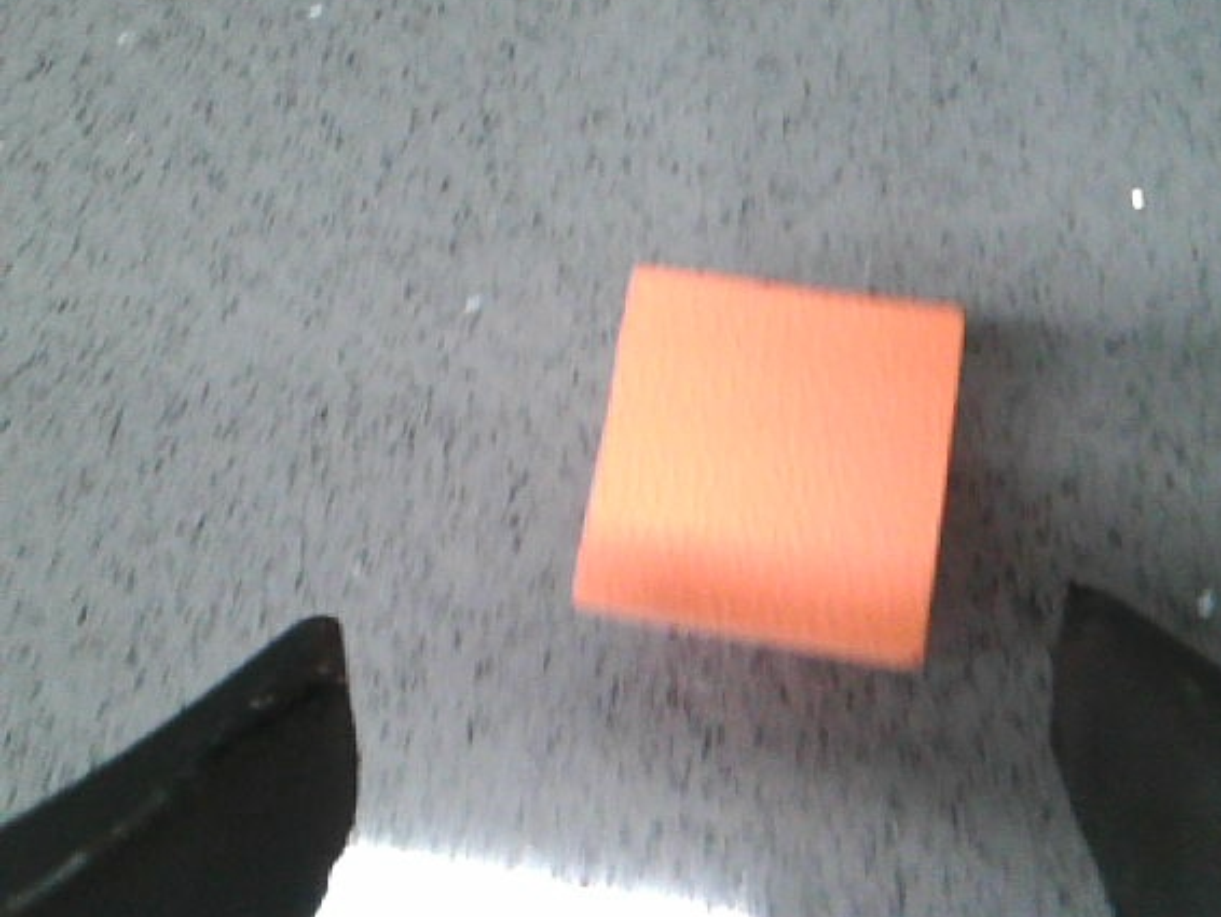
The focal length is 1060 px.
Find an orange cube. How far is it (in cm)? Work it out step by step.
Position in the image: (773, 464)
Endpoints: (745, 639), (796, 287)
Span in pixels = sqrt((796 - 745)^2 + (639 - 287)^2) = 356 px
True span ≈ 6.3 cm
Distance = focal length * true span / span in pixels = 1060 * 6.3 / 356 = 18.8 cm
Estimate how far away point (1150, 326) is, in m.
0.245
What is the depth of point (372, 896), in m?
0.229
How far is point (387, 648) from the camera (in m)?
0.242
